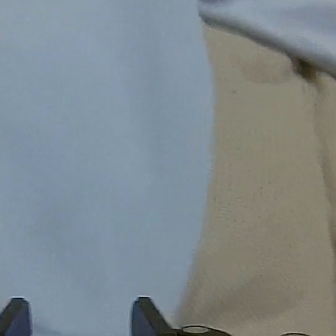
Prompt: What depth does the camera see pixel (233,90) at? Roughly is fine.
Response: 257 millimetres

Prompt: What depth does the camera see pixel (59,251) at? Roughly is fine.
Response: 195 millimetres

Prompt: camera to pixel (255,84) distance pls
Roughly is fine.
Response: 262 millimetres

